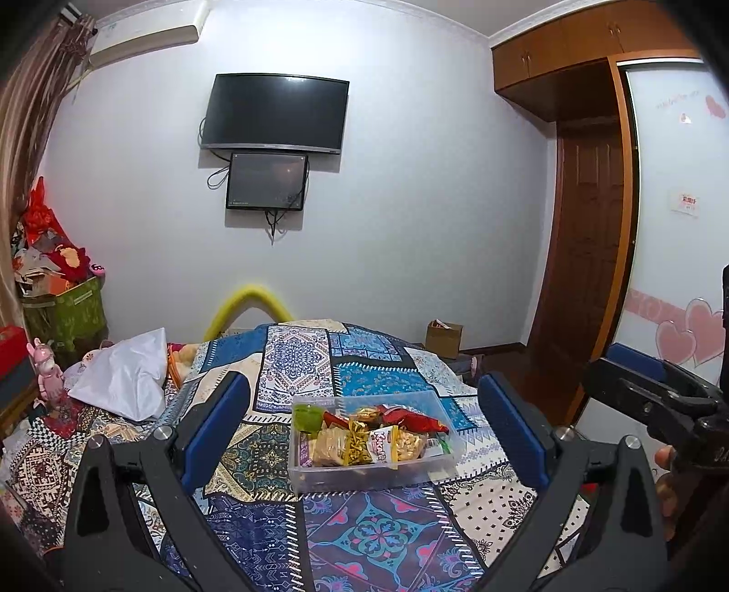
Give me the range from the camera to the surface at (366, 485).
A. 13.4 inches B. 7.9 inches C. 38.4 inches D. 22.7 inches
A
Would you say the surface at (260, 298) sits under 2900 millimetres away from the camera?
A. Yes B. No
A
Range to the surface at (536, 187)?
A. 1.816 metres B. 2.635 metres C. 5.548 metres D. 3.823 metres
A
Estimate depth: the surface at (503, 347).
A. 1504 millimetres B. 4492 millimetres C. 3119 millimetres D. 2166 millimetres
D
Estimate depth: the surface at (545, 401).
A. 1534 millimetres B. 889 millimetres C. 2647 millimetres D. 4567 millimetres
A
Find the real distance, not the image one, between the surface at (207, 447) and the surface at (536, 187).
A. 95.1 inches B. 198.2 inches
A
